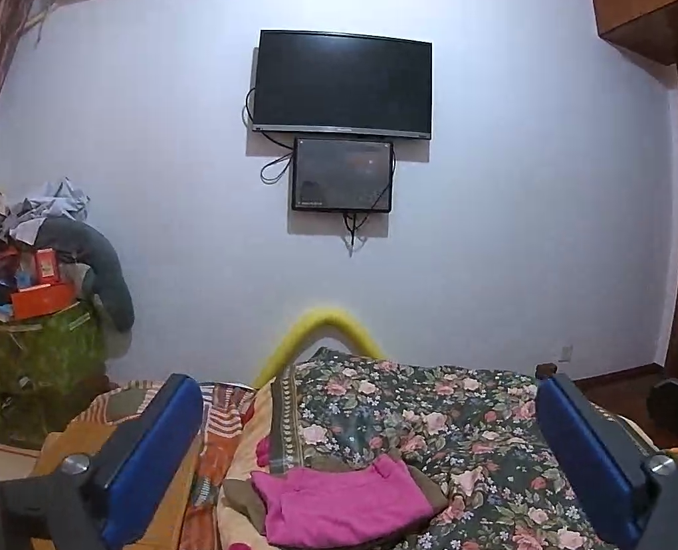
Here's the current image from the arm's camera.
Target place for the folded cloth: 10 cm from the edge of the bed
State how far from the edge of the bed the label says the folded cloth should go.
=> The label says it should go 10 cm from the edge of the bed.
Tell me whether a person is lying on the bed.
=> No, nobody is lying there.
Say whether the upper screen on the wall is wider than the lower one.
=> Yes, the upper one is wider.
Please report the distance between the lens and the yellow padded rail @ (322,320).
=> around 168 cm
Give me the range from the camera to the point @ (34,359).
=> around 113 cm
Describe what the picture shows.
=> A bedroom with patterned covers and a folded pink cloth on the bed, two dark screens mounted on a pale wall, a pile of belongings on the left, and blue gripper fingers at the sides.
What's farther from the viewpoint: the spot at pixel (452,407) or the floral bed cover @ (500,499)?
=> the spot at pixel (452,407)
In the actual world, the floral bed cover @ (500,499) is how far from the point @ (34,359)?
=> around 146 cm
